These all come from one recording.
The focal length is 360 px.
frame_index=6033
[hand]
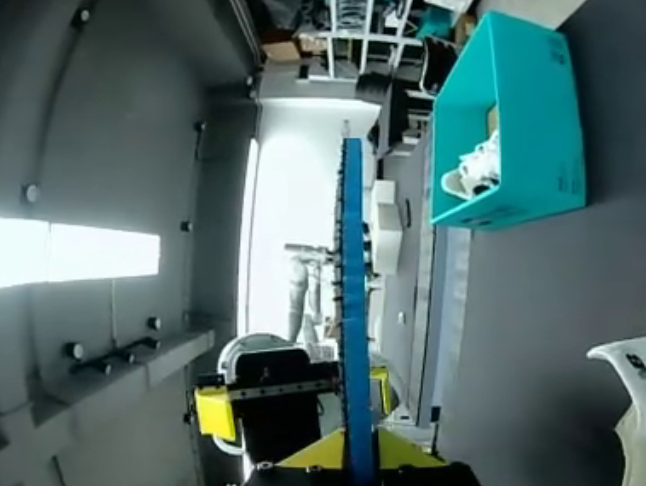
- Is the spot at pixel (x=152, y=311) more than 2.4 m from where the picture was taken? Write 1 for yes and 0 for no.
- 1
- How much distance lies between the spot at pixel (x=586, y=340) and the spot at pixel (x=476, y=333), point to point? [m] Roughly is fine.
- 0.4 m
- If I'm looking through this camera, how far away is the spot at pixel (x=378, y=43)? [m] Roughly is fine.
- 4.1 m
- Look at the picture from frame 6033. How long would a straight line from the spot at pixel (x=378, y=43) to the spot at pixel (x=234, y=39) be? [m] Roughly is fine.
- 1.9 m
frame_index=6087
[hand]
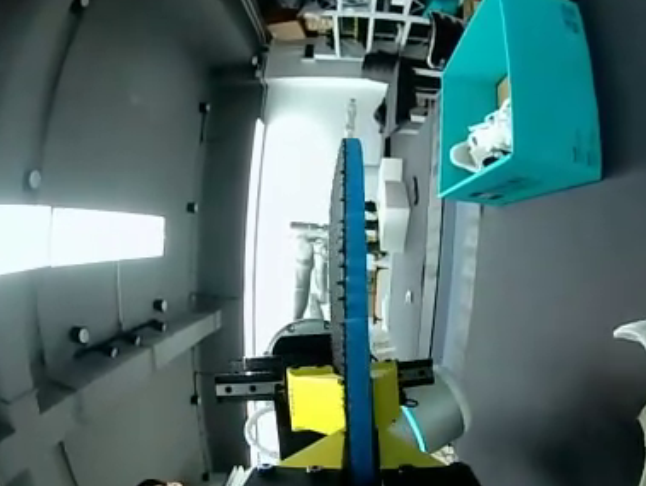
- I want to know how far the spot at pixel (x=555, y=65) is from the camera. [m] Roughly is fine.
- 0.4 m
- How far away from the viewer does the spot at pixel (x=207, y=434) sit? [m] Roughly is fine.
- 4.8 m
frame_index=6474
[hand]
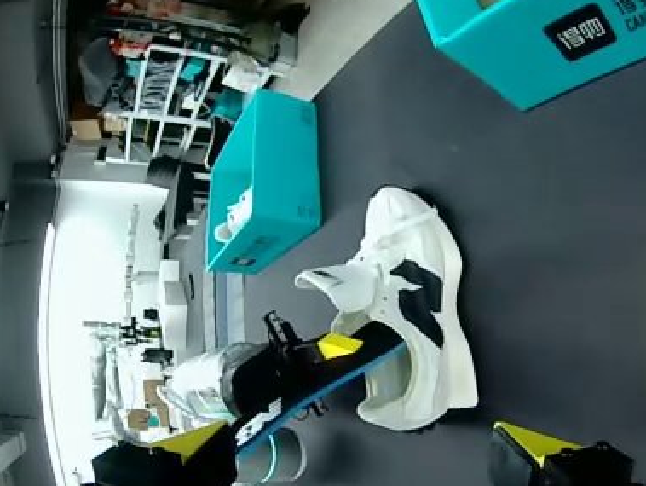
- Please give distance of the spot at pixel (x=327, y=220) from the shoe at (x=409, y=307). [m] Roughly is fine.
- 0.3 m
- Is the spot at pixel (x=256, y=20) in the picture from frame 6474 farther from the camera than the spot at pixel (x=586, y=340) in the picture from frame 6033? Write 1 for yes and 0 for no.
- 1
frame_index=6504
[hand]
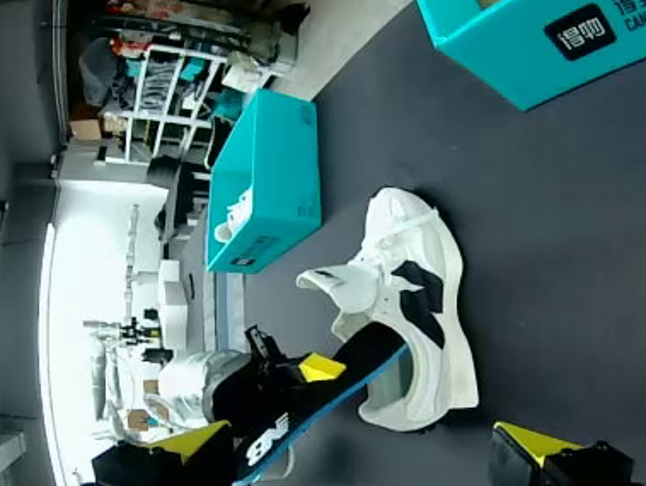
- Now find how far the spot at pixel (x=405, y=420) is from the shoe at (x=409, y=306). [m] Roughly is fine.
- 0.1 m
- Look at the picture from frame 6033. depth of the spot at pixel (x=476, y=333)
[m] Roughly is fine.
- 0.8 m
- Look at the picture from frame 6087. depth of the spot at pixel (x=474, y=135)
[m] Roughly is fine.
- 0.6 m
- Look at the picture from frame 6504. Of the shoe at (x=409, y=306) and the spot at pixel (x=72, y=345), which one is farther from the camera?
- the spot at pixel (x=72, y=345)
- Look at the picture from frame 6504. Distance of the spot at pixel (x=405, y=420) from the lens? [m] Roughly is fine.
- 0.3 m
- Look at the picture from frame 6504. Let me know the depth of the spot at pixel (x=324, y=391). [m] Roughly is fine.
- 0.3 m
